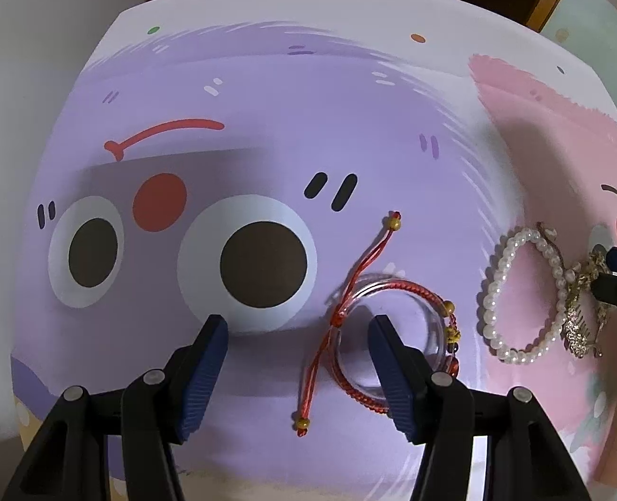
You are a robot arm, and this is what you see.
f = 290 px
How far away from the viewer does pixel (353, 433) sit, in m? 0.114 metres
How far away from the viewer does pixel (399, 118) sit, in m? 0.154 metres
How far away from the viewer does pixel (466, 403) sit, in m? 0.063 metres
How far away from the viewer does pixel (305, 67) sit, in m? 0.163 metres
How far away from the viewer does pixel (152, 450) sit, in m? 0.046 metres
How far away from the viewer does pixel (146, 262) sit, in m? 0.131 metres
